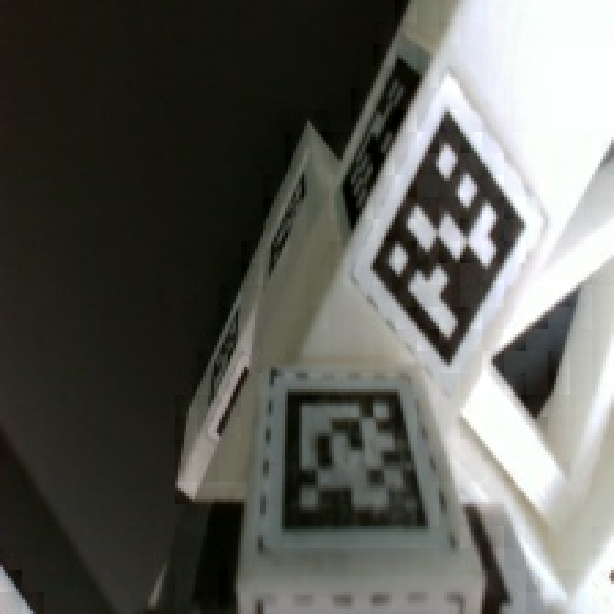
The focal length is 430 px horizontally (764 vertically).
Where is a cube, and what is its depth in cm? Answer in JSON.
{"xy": [352, 502], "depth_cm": 5.9}
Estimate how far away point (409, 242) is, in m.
0.07
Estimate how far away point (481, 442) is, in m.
0.09
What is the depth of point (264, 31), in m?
0.16
